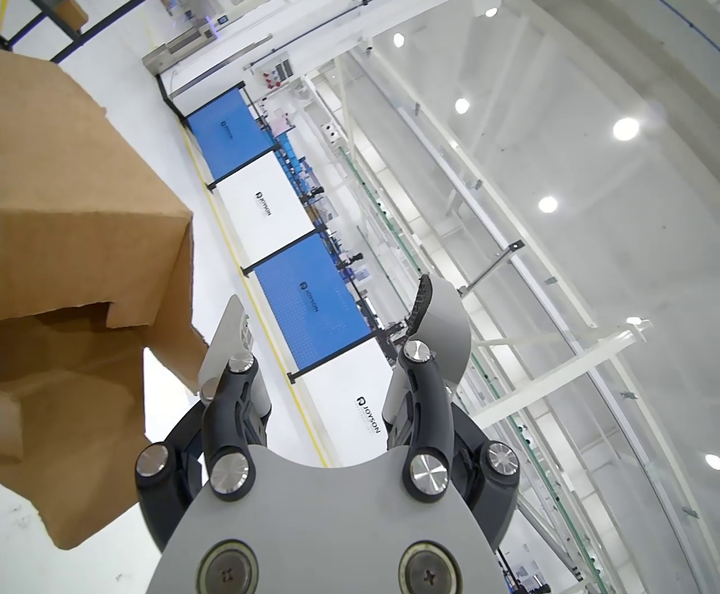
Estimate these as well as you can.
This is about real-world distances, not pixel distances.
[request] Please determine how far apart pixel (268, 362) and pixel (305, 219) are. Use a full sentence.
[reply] Pixel (268, 362) and pixel (305, 219) sit about 1.56 metres from each other.
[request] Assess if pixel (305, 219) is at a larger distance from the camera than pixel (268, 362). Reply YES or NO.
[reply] YES
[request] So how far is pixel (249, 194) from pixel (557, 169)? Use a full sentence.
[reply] The straight-line distance between pixel (249, 194) and pixel (557, 169) is 4.04 metres.
